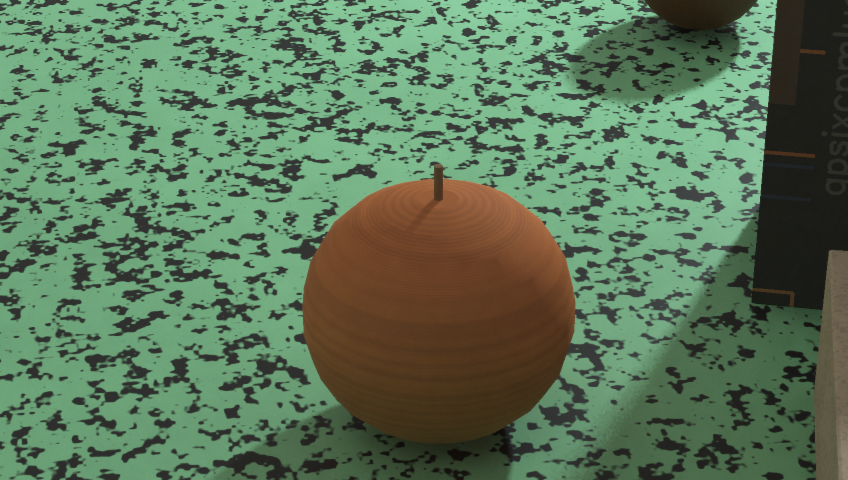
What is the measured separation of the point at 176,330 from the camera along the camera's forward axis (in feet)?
2.088

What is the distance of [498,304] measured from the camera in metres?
0.542

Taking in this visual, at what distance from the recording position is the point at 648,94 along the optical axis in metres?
0.787

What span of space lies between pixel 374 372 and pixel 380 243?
0.035 meters

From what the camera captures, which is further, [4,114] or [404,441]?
[4,114]

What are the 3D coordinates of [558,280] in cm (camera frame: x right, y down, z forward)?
(3.7, 1.1, 55.9)

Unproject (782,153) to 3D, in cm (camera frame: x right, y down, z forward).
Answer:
(11.0, -2.7, 62.1)

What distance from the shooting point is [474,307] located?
1.772 ft

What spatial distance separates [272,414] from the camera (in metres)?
0.595

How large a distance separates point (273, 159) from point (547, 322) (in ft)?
0.702

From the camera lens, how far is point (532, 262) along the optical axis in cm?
55.2

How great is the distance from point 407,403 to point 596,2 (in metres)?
0.360

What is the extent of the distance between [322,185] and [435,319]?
0.192m

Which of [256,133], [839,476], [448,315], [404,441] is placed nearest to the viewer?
[839,476]

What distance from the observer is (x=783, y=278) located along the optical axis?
641 mm

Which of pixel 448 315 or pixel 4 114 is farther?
pixel 4 114

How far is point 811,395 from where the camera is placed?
602 millimetres

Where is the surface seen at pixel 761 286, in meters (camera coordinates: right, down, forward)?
(0.107, 0.015, 0.644)

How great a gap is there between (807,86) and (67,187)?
10.58 inches

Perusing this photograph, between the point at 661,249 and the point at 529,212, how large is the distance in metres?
0.120

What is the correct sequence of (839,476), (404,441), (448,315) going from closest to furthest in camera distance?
1. (839,476)
2. (448,315)
3. (404,441)

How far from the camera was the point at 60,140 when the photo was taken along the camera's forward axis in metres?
0.755
